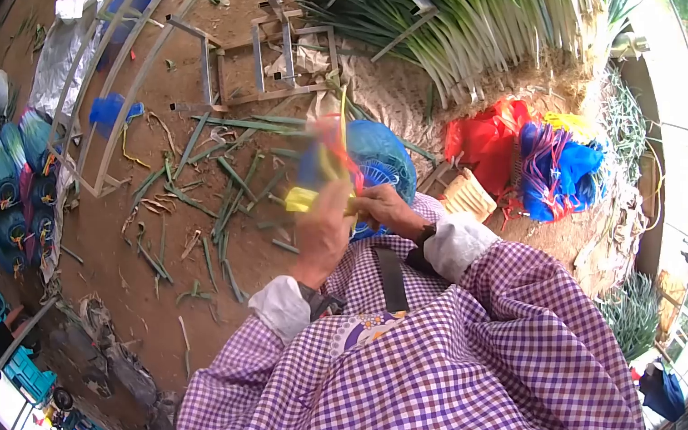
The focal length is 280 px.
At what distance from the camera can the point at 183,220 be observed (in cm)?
136.6

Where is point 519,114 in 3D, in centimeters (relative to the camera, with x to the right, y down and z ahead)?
(92.8, -54.1, 119.5)

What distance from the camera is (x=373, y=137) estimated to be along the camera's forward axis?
0.606 metres

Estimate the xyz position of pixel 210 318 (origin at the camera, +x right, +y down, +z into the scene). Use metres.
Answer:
(-0.864, 0.663, 1.576)

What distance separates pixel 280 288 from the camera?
37.7 cm

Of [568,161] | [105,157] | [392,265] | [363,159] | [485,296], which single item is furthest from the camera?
[568,161]

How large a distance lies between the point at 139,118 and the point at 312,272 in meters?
1.433

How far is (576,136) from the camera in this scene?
0.981 meters

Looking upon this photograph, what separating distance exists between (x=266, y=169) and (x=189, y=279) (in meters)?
0.859

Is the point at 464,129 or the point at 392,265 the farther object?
the point at 464,129

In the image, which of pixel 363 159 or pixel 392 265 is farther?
pixel 363 159

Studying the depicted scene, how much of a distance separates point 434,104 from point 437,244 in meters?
1.009

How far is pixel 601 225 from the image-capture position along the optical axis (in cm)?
154.8

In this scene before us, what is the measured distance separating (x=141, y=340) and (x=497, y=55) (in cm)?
300.1

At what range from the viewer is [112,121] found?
0.961 meters

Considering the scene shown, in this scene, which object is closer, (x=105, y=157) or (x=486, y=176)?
(x=105, y=157)

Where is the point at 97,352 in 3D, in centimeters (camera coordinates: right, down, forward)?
(-187.3, 101.9, 128.2)

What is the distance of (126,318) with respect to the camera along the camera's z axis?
1.646 meters

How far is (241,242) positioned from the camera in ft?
4.653

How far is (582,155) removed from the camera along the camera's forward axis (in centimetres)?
95.6

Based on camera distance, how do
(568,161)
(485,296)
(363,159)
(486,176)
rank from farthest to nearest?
1. (486,176)
2. (568,161)
3. (363,159)
4. (485,296)

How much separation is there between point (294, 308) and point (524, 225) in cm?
167.2

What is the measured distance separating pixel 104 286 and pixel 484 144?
2.759m
